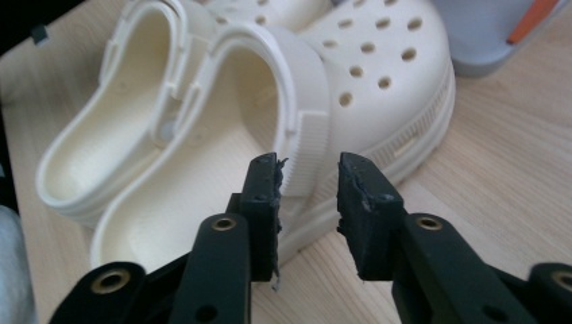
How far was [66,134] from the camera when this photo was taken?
21.7 centimetres

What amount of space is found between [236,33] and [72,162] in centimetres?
16.9

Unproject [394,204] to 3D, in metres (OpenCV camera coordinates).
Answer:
(0.027, 0.011, 0.072)

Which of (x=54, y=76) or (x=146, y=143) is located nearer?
(x=146, y=143)

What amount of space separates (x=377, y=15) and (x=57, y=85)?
0.368m

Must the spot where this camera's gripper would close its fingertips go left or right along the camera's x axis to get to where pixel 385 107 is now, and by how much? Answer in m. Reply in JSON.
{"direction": "right", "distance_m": 0.041}

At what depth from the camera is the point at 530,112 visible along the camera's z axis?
18.8cm

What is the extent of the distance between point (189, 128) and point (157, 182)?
1.50 inches

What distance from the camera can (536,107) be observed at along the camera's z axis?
0.189 meters

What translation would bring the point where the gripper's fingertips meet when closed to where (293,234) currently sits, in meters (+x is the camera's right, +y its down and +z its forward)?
(-0.005, 0.032, 0.046)

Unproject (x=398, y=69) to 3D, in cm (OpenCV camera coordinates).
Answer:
(6.0, -4.8, 15.4)

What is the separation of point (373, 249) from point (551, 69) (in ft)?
0.716

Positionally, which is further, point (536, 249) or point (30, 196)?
point (30, 196)

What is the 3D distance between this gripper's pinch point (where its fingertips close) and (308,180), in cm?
0.7

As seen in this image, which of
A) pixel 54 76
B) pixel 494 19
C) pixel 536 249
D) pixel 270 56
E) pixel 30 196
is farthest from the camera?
pixel 54 76

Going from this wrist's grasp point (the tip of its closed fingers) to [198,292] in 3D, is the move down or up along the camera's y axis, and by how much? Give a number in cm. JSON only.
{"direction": "down", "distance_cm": 1.6}

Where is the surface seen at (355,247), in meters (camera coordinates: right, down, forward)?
(0.020, 0.025, 0.084)

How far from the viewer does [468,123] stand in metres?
0.195

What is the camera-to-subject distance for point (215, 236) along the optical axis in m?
0.066

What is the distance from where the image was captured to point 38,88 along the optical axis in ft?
1.156

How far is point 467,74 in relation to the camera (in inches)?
8.28

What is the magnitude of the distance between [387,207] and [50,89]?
0.418 meters

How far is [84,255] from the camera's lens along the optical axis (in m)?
0.220

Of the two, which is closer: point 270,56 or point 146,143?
point 270,56

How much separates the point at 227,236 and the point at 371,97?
0.110 metres

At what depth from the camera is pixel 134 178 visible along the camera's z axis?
193mm

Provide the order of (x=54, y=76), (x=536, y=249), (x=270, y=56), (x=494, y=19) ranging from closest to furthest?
(x=270, y=56)
(x=536, y=249)
(x=494, y=19)
(x=54, y=76)
